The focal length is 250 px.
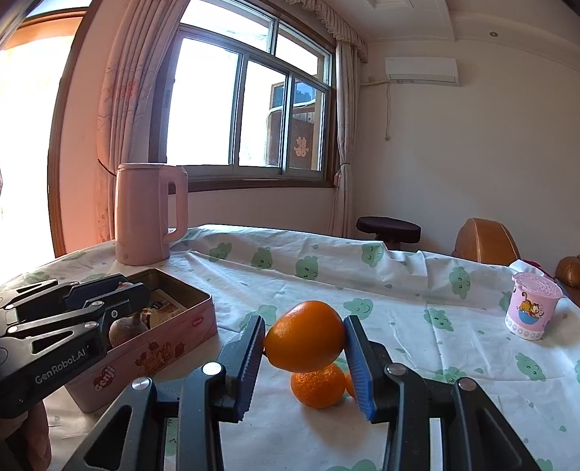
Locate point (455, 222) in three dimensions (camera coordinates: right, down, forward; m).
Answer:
(1.602, -0.159, 1.996)

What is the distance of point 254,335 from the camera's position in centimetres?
9.7

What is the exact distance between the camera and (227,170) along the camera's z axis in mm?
1529

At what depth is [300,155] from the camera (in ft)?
7.16

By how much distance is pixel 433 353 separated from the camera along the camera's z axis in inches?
8.88

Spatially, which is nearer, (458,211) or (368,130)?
(458,211)

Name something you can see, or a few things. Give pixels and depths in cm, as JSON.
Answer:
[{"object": "brown fruit", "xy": [128, 330], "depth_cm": 19.2}, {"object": "large orange", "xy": [305, 336], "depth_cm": 9.8}, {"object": "held orange", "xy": [318, 387], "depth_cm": 16.3}, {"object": "tin", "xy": [159, 342], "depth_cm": 19.6}]

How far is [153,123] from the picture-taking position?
102.2 cm

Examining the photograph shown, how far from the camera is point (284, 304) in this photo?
1.125 feet

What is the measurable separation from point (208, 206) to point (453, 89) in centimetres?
251.9

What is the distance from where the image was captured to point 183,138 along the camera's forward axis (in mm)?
1270

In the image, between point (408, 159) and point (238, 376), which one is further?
point (408, 159)

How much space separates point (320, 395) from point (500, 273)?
0.43 meters

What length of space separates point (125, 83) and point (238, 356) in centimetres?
123.1

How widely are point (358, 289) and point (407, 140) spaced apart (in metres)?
2.34

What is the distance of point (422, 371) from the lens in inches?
7.76

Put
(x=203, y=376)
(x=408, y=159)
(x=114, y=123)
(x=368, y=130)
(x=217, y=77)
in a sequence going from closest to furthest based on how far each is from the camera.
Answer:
(x=203, y=376) < (x=114, y=123) < (x=217, y=77) < (x=408, y=159) < (x=368, y=130)

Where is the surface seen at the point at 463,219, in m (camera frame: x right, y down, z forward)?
(1.666, -0.197, 1.940)
